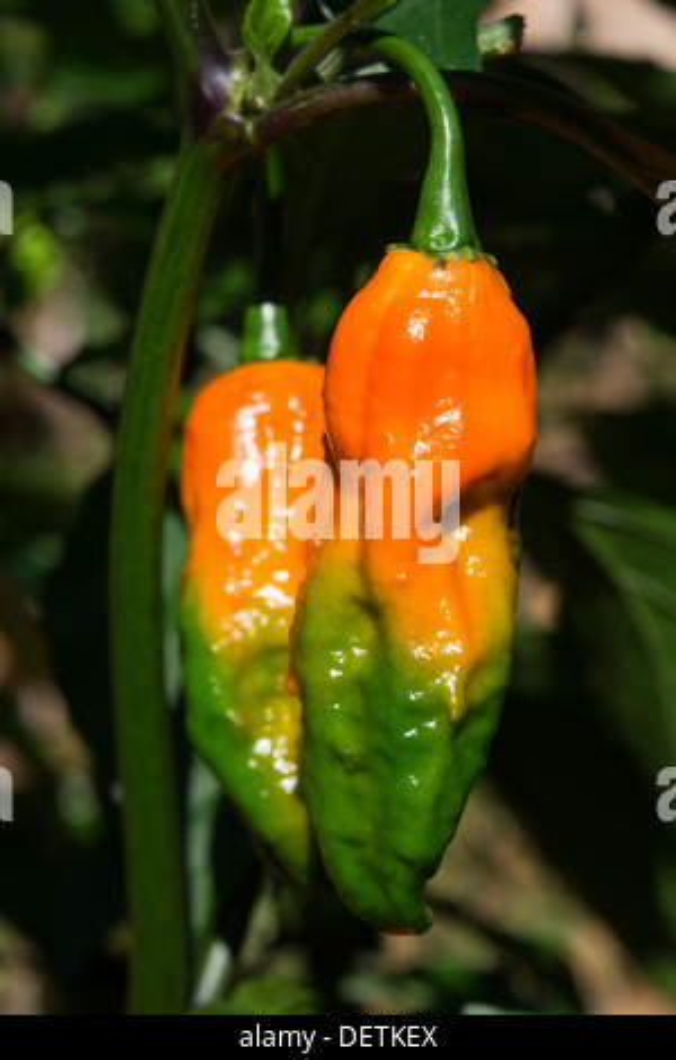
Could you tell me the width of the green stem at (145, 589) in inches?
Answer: 0.2 in
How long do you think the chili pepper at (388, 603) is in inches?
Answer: 3.1 in
